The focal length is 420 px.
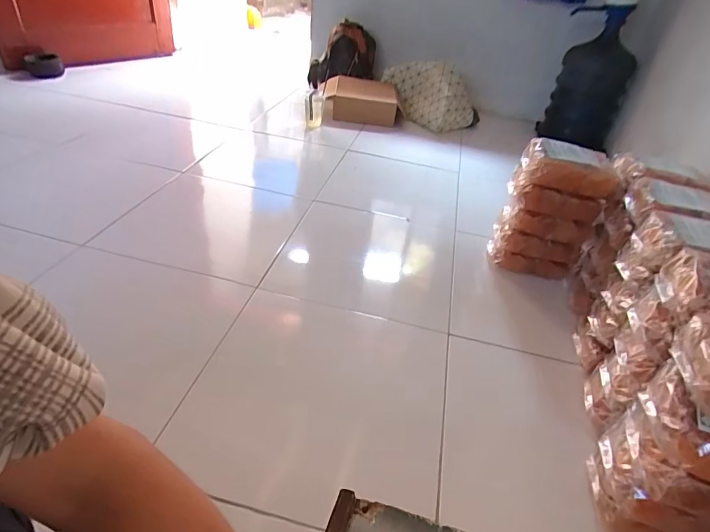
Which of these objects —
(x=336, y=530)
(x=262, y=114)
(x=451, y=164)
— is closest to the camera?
(x=336, y=530)

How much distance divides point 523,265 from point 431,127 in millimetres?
994

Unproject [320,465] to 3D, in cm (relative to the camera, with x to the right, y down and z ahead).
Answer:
(-8.4, 49.5, 103.6)

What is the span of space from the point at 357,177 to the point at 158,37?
133.9 cm

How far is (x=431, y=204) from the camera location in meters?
1.633

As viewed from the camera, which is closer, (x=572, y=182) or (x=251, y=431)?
(x=572, y=182)

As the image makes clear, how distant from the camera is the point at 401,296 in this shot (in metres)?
1.563

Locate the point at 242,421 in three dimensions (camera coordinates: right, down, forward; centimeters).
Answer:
(-29.5, 40.9, 110.0)

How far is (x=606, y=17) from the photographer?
1.616 meters

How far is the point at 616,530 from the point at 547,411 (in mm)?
268

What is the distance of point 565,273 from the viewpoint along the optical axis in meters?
0.982

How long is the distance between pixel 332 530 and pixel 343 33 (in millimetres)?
2087

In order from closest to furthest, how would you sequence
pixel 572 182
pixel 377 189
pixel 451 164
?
pixel 572 182 → pixel 451 164 → pixel 377 189

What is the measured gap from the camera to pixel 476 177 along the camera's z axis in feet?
4.782

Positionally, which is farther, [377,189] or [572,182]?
[377,189]

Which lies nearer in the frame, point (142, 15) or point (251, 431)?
point (251, 431)

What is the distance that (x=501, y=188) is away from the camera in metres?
1.473

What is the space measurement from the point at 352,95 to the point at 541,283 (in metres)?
1.149

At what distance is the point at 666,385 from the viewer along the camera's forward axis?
495 mm

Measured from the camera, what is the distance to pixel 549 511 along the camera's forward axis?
798mm

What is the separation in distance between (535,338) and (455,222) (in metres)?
0.775

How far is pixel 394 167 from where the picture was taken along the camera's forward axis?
153.1cm

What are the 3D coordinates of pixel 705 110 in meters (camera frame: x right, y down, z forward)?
(0.880, -0.390, 1.051)
